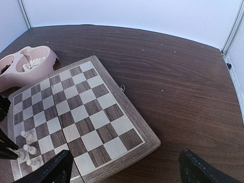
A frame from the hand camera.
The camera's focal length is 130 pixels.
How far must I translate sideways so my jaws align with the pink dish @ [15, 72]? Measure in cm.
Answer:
32.3cm left to line up with the pink dish @ [15, 72].
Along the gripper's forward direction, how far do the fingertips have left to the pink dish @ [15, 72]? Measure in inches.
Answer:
Approximately 8.7in.
